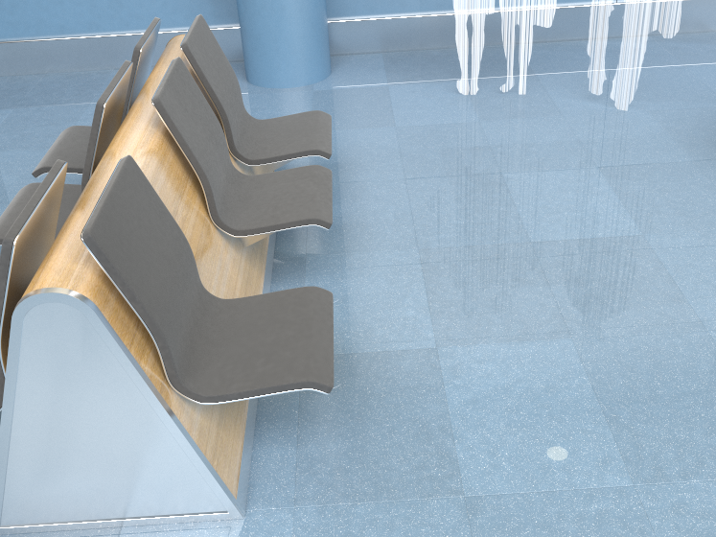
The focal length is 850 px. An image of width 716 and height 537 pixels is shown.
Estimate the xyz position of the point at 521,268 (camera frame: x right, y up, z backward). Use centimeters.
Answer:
(68, 0, -352)

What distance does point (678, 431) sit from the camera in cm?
262

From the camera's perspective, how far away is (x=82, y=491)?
2346 mm

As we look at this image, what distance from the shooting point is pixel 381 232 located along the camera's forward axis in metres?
3.86

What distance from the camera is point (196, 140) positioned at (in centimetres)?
307

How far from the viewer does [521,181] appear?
4.24m

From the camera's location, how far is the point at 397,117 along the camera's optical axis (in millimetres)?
5115

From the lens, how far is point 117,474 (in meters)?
2.32

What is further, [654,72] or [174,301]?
[654,72]

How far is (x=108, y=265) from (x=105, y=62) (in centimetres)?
461

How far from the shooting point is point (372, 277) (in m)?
3.52

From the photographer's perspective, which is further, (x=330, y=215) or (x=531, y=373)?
(x=330, y=215)

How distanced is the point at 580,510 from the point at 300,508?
79 centimetres

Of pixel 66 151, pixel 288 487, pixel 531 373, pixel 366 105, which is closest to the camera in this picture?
pixel 288 487

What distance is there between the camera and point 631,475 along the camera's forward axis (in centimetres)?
247

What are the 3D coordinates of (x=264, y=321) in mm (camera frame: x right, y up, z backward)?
(-284, -161, -2569)

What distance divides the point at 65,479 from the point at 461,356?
54.7 inches

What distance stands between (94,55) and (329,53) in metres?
1.76

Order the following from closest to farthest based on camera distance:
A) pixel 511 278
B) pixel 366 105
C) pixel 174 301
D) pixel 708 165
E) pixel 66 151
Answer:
pixel 174 301 < pixel 511 278 < pixel 66 151 < pixel 708 165 < pixel 366 105

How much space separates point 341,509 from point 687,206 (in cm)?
237

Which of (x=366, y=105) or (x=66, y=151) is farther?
(x=366, y=105)

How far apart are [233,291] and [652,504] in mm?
1565

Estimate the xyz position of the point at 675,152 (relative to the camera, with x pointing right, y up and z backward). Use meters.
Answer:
(1.66, 0.60, -4.44)
